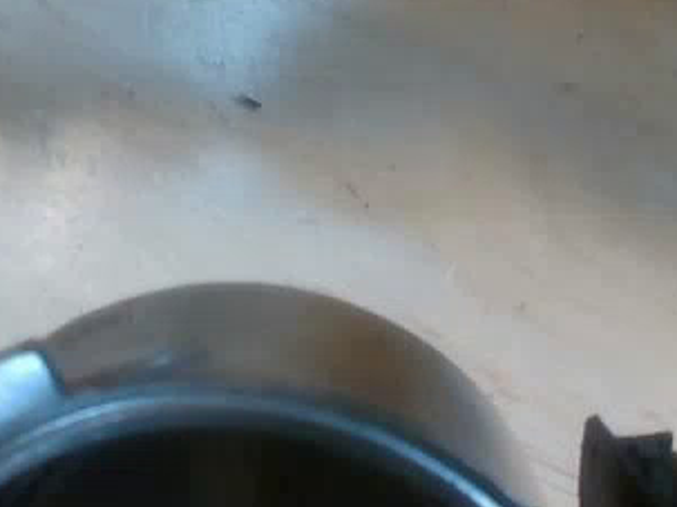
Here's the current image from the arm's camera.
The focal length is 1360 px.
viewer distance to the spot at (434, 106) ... 10 inches
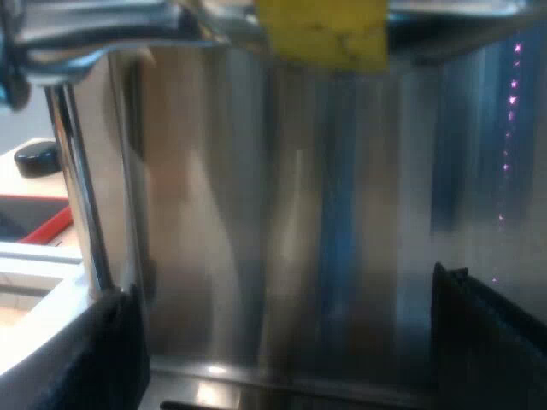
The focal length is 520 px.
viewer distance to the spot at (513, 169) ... 6 inches
